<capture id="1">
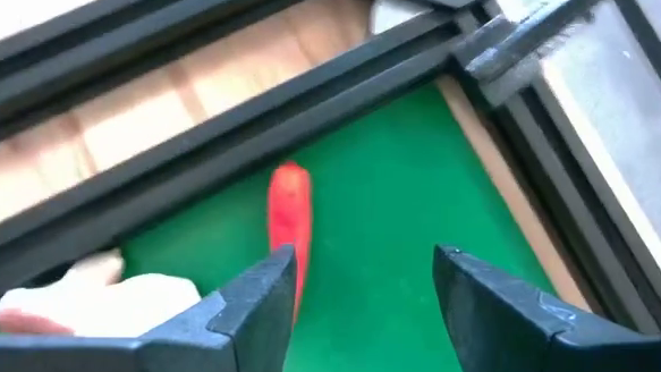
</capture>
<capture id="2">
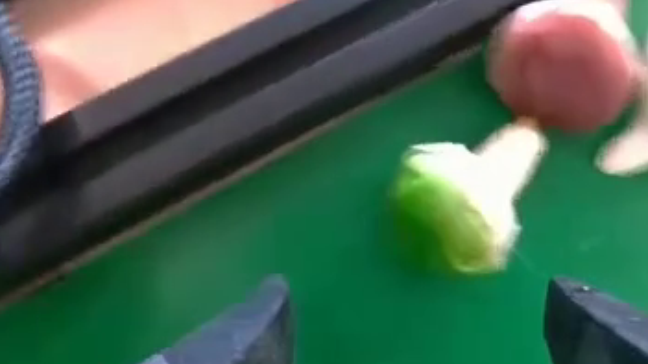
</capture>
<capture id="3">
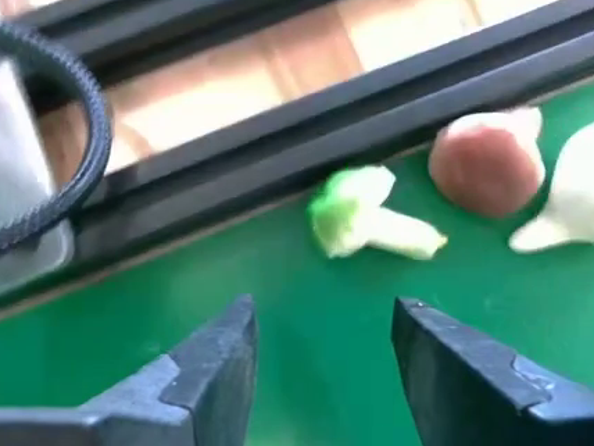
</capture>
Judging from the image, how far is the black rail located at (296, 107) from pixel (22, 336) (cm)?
10.8 centimetres
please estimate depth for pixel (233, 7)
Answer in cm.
14.1 centimetres
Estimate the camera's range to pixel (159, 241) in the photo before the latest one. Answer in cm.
13.0 centimetres
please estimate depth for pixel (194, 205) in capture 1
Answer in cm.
13.6 centimetres
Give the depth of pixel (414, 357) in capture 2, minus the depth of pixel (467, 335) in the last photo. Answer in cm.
4.7 centimetres
